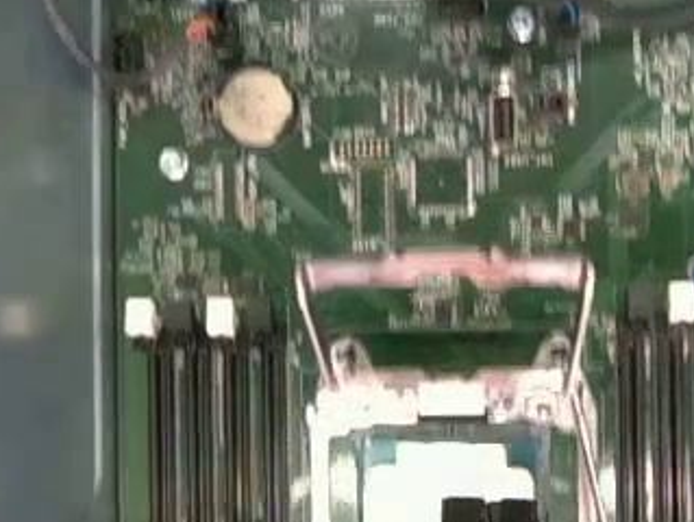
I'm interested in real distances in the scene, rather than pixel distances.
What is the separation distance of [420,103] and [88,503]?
134mm

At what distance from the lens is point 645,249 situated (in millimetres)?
222

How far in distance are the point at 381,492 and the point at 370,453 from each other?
0.010m

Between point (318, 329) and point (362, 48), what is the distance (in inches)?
2.97

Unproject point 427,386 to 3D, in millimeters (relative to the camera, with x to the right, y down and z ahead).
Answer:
(21, 32, 227)

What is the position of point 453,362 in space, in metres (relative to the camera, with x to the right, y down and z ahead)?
(0.029, 0.027, 0.229)

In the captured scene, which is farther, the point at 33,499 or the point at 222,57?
the point at 222,57

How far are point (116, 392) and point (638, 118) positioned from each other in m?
0.158

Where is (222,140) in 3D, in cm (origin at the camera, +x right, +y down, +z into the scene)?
(-3.3, -3.3, 23.6)

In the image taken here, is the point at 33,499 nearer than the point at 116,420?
Yes

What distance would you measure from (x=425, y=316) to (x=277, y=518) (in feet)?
0.218

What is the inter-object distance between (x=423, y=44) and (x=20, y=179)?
4.12 inches

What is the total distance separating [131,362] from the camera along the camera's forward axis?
240 millimetres

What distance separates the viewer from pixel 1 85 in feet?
0.619

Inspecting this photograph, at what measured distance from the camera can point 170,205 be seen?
238 millimetres

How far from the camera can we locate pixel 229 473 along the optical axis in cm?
23.7

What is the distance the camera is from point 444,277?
0.750 ft

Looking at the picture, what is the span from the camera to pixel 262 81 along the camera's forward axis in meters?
0.227

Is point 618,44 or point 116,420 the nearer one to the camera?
point 618,44

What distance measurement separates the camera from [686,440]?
220 mm

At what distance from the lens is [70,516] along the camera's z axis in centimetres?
22.3
